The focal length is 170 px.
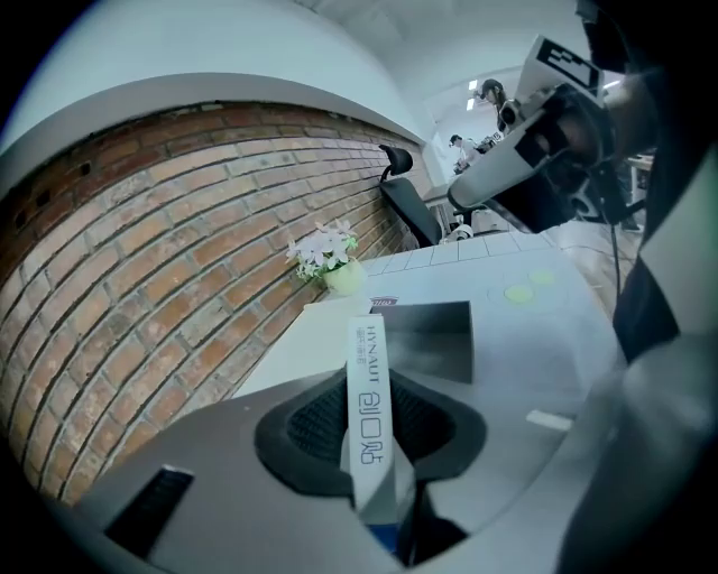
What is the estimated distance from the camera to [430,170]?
7.001 ft

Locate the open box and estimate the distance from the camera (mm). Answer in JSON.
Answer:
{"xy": [440, 338], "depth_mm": 215}

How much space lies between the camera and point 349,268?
437 mm

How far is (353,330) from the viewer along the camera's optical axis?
0.10 metres

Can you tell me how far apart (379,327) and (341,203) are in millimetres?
667

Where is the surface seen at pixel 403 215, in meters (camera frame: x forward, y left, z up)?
(0.780, -0.206, 0.345)

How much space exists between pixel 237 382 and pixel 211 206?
1.369 ft

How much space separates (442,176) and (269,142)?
2.57 meters

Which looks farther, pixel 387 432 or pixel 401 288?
pixel 401 288

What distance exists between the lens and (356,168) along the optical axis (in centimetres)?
75.4

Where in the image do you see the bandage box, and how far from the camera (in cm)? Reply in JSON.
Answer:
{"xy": [369, 349], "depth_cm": 9.4}

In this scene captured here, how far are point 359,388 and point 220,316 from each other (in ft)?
1.25

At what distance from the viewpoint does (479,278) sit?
27.7 centimetres

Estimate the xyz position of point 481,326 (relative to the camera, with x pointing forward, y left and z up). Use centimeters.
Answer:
(20.2, -16.7, -5.7)

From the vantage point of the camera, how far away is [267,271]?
40.5 centimetres

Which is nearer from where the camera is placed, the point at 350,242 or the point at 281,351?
the point at 281,351

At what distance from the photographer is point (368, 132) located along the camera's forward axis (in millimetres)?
904

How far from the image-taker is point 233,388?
0.991ft

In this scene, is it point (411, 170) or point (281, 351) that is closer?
point (281, 351)
